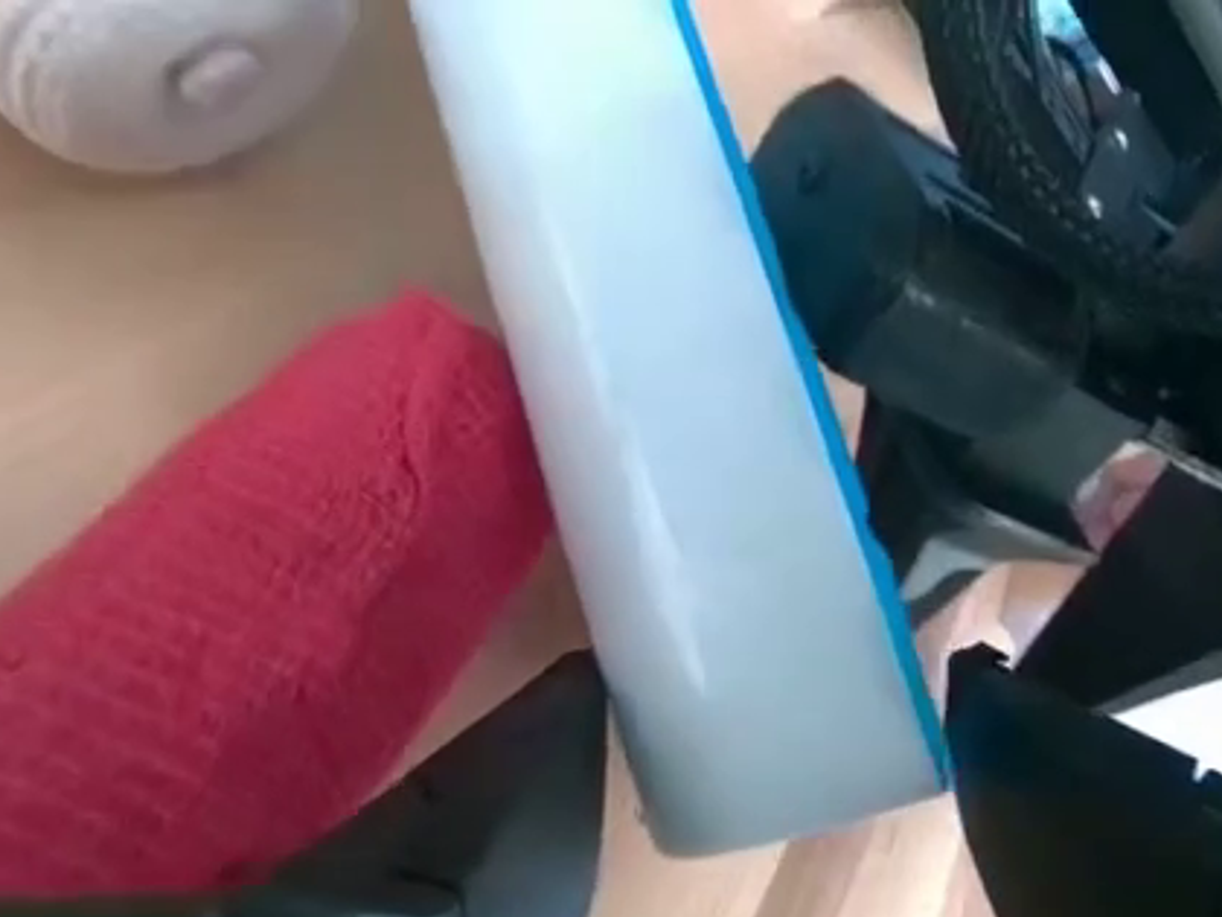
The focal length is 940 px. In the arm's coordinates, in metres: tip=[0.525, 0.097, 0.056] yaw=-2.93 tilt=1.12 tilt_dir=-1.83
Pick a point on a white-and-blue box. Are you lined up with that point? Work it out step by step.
White-and-blue box: pixel (755, 772)
Going straight down, the gripper lands at: (792, 684)
Gap right in the picture ≈ -0.006 m
Gap up in the picture ≈ -0.011 m
Picture right, in the arm's axes = (cos(yaw), sin(yaw)) = (cos(-2.93), sin(-2.93)) = (-0.978, -0.210)
Picture up, in the arm's axes = (-sin(yaw), cos(yaw)) = (0.210, -0.978)
Move = gap right × picture right + gap up × picture up = -0.006 × (-0.978, -0.210) + (-0.011) × (0.210, -0.978) = (0.004, 0.012) m
New position = tip + move = (0.525, 0.097) + (0.004, 0.012) = (0.529, 0.109) m
Length of the move = √(0.004² + 0.012²) = 0.013 m
Lined up (within 0.02 m)? 0.013 < 0.02, so yes
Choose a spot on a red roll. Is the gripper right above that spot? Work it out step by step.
Red roll: pixel (135, 641)
Going straight down, the gripper lands at: (792, 684)
Gap right in the picture ≈ -0.063 m
Gap up in the picture ≈ -0.006 m, after correcting for the viewing angle (in raw pixels, the point is above the landing spot)
Picture right, in the arm's axes = (cos(yaw), sin(yaw)) = (cos(-2.93), sin(-2.93)) = (-0.978, -0.210)
Picture up, in the arm's axes = (-sin(yaw), cos(yaw)) = (0.210, -0.978)
Move = gap right × picture right + gap up × picture up = -0.063 × (-0.978, -0.210) + (-0.006) × (0.210, -0.978) = (0.060, 0.019) m
New position = tip + move = (0.525, 0.097) + (0.060, 0.019) = (0.585, 0.116) m
Length of the move = √(0.060² + 0.019²) = 0.063 m
Lined up (within 0.02 m)? 0.063 ≥ 0.02, so no
